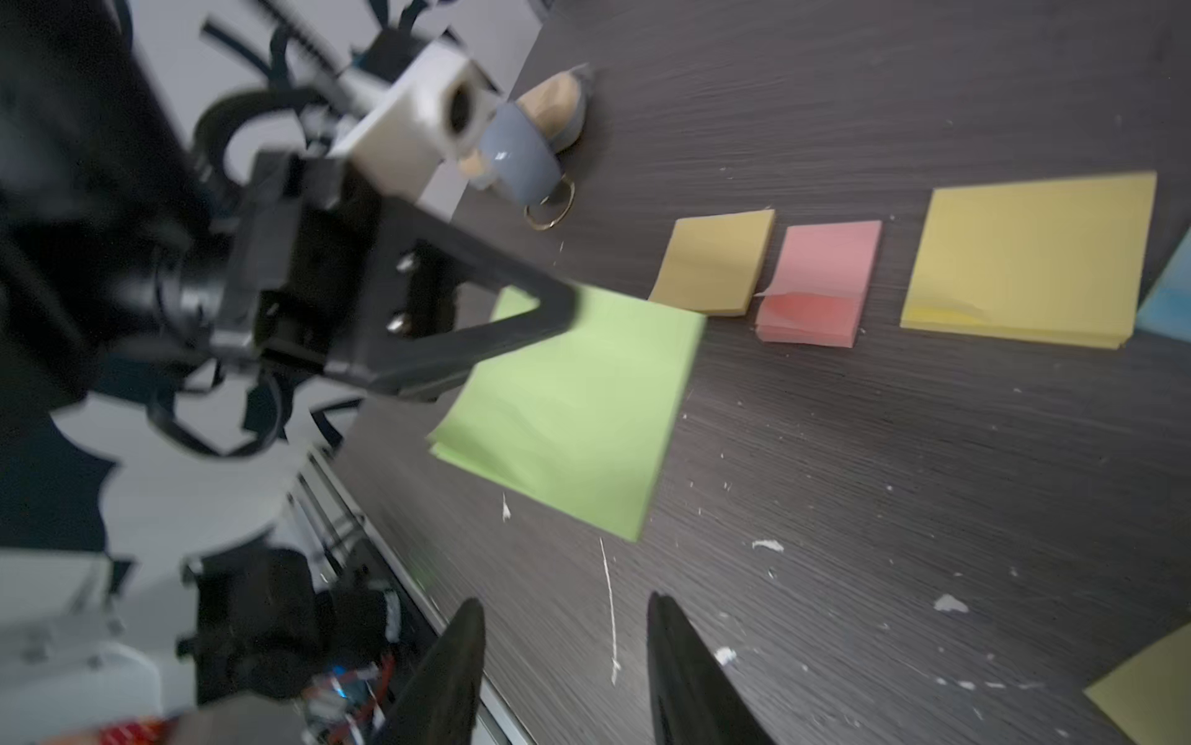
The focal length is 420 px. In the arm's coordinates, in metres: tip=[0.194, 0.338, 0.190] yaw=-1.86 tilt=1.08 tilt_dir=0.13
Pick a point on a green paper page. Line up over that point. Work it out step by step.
Green paper page: at (560, 420)
Spot straight below the gripper: (779, 611)
Error right in the image ≈ -0.020 m
Error up in the image ≈ 0.054 m
Image right, in the arm's axes = (cos(yaw), sin(yaw)) = (cos(-1.86), sin(-1.86)) = (-0.285, -0.958)
Image up, in the arm's axes = (-sin(yaw), cos(yaw)) = (0.958, -0.285)
Move = error right × image right + error up × image up = -0.020 × (-0.285, -0.958) + 0.054 × (0.958, -0.285) = (0.057, 0.004) m
Goal = tip + move = (0.194, 0.338) + (0.057, 0.004) = (0.251, 0.342) m
Distance to move = √(0.057² + 0.004²) = 0.057 m
Lined up already (within 0.02 m)? 0.057 ≥ 0.02, so no
